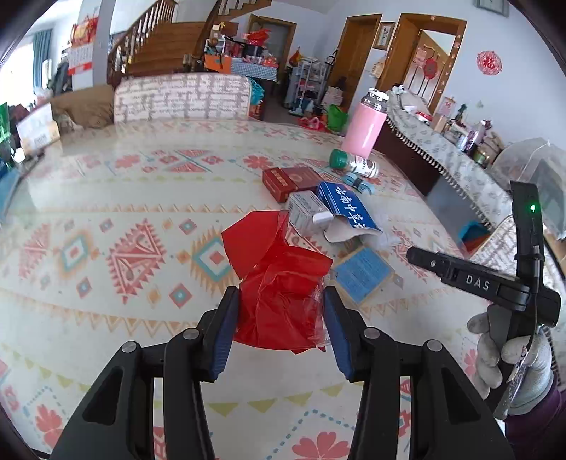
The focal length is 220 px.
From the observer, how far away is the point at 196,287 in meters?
0.19

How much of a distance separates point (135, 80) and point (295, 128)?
49.6 centimetres

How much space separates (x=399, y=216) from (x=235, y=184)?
295mm

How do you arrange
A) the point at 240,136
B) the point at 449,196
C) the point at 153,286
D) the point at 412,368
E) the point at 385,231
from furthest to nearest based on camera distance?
the point at 449,196 → the point at 240,136 → the point at 385,231 → the point at 153,286 → the point at 412,368

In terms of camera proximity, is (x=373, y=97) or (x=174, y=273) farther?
(x=373, y=97)

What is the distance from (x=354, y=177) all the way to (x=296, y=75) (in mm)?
3767

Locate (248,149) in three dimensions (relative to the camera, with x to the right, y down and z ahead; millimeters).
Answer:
(-67, -170, 403)

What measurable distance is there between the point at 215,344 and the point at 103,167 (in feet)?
1.31

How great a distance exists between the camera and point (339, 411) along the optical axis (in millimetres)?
136

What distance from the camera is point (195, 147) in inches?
14.73

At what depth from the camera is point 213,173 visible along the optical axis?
0.32 meters

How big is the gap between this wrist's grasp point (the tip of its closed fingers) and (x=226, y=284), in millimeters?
90

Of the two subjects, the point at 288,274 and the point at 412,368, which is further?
the point at 288,274

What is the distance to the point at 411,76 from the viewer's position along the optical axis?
182.1cm

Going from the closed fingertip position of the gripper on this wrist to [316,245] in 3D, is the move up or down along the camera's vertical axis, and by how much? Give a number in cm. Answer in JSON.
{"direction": "up", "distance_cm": 2.2}

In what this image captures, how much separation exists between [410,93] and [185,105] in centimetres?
166.0

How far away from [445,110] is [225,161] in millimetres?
1975

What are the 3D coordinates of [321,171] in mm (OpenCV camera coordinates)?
(75, -124, 404)

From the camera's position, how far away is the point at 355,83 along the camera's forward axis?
8.366 ft

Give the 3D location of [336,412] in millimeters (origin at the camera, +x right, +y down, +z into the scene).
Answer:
(46, 150, 135)

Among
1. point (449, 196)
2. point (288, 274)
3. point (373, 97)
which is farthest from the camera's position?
point (449, 196)

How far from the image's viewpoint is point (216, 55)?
1.75 meters

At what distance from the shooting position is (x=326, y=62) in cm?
280.9

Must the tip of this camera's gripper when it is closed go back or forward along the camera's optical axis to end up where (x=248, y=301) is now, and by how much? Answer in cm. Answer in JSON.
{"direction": "back", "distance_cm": 1.8}

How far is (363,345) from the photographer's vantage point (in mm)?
71

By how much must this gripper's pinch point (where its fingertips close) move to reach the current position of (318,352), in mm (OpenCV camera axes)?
(33, 70, 43)

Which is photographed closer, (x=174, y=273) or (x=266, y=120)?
(x=174, y=273)
